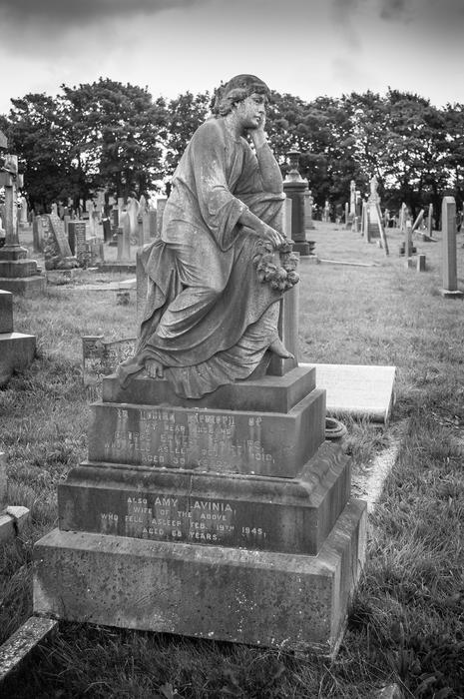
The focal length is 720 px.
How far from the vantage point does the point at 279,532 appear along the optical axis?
11.1ft

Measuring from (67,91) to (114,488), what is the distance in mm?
63541

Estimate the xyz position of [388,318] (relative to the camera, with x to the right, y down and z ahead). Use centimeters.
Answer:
(252, -51, 1166)

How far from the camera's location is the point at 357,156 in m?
59.8

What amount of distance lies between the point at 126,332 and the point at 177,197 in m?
6.67

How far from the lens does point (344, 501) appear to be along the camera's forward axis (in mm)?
4012

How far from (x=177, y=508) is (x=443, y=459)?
9.53ft

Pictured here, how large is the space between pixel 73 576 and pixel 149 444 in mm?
735

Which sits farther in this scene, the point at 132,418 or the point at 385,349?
the point at 385,349

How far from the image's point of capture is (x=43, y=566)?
3578 mm

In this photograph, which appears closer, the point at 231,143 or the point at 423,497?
the point at 231,143

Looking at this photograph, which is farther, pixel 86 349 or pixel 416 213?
pixel 416 213

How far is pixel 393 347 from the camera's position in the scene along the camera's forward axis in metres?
9.80

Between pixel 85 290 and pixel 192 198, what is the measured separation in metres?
11.4

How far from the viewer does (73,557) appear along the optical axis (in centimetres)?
355

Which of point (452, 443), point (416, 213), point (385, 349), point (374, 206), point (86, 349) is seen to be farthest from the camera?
point (416, 213)

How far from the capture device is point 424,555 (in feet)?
13.2

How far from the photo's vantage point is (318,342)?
10.1 meters

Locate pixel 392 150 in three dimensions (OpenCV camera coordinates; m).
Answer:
(12.24, -15.17, 55.12)

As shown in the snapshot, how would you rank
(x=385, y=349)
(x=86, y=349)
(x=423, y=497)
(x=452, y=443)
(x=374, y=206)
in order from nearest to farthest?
(x=423, y=497)
(x=452, y=443)
(x=86, y=349)
(x=385, y=349)
(x=374, y=206)

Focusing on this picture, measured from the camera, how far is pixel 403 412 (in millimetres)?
7238

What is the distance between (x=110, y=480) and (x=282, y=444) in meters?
0.90

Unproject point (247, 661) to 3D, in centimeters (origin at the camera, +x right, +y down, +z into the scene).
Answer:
(7, 137, 317)
